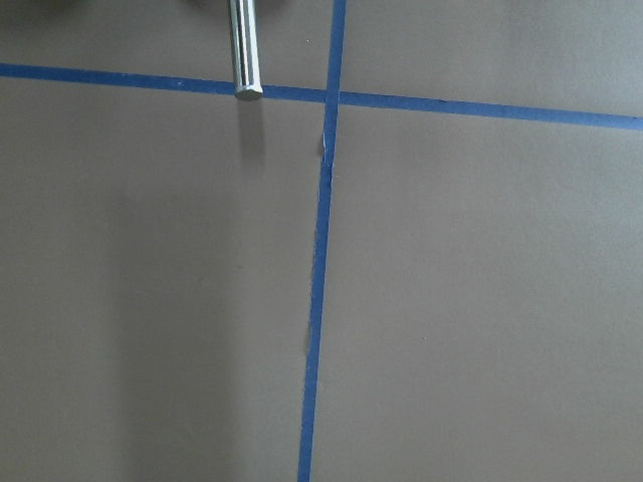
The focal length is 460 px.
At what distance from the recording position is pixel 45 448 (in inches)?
14.26

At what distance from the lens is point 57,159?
35.5cm

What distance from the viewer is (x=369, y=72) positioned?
366 mm

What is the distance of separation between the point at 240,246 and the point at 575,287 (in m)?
0.275

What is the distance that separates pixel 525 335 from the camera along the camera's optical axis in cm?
38.2

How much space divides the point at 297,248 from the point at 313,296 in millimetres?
41

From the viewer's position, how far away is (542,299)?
381 millimetres

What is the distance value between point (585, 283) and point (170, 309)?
33.7 cm

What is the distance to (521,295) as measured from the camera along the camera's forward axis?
38.0 cm

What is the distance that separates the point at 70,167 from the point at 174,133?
0.083 metres

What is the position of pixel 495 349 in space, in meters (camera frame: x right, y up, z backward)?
(0.142, -0.091, -0.380)

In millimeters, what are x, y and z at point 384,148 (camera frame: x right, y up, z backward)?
(49, 73, -369)

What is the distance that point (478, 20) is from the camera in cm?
37.0

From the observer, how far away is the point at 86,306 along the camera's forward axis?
360 millimetres

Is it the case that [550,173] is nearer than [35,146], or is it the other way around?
[35,146]

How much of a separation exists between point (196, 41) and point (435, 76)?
18.9cm

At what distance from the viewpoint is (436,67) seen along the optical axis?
0.370 meters

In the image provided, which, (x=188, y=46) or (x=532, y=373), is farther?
(x=532, y=373)

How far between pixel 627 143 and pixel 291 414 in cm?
35.2

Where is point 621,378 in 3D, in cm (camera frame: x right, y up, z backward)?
(25.0, -11.6, -38.7)
